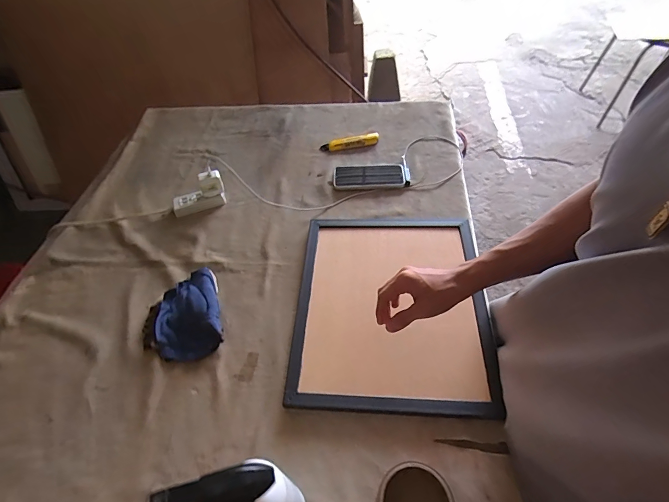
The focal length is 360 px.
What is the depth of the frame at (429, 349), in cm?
61.1
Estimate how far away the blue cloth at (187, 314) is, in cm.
61.6
